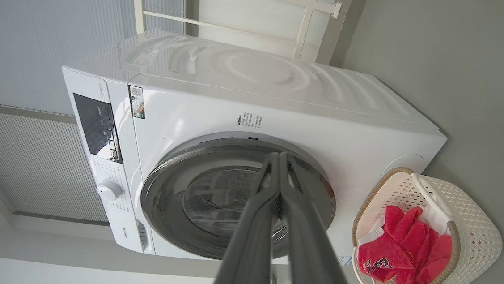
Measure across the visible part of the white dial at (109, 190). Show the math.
Real size ≈ 5.5 cm
Edge pixels: (101, 181), (116, 198)
Size in the image = √((116 − 101)² + (198 − 181)²) = 23 px
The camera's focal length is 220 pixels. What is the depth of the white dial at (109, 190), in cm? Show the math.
Depth = focal length × real size / size in the image = 220 × 5.5 / 23 = 52.6 cm
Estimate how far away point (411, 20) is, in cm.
67.5
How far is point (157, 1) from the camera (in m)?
1.060
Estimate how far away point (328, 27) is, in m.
1.154
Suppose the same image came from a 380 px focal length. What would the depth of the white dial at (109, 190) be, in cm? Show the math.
Depth = focal length × real size / size in the image = 380 × 5.5 / 23 = 90.9 cm
